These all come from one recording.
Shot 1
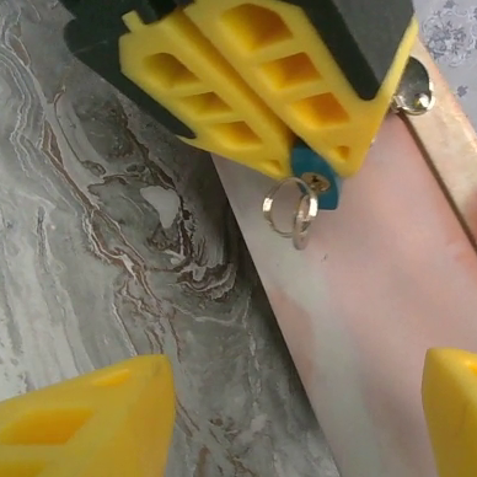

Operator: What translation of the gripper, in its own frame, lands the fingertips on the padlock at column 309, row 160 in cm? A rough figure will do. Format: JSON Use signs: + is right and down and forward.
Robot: {"right_cm": 0, "down_cm": -3, "forward_cm": 4}
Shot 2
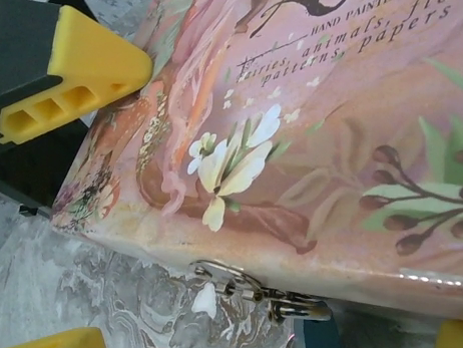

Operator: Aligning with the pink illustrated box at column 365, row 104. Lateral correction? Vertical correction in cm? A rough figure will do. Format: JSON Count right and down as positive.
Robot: {"right_cm": 2, "down_cm": -6}
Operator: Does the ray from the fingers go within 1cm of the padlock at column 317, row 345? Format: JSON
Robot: {"result": false}
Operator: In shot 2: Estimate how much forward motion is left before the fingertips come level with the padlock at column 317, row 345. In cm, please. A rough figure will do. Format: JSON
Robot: {"result_cm": 2}
